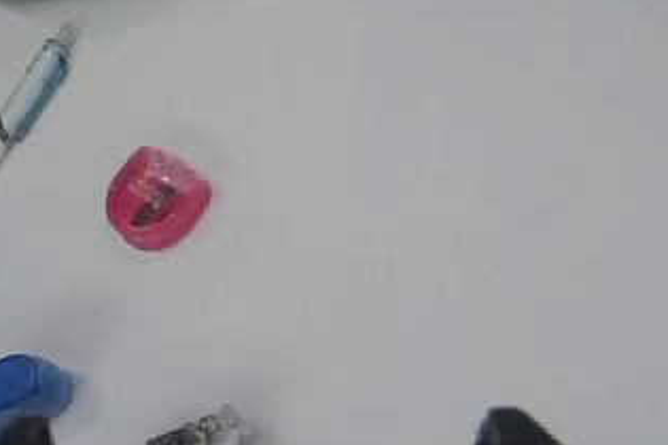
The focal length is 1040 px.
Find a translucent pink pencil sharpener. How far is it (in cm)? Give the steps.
Location: (157, 196)
Endpoints: (127, 242), (181, 161)
Apparent span = √((181 - 127)² + (242 - 161)²) = 97 px
Actual span ≈ 4.1 cm
Distance from the camera = focal length × actual span / apparent span = 1040 × 4.1 / 97 = 44.0 cm
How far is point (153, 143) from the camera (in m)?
0.456
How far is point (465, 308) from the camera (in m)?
0.400
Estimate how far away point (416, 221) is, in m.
0.417
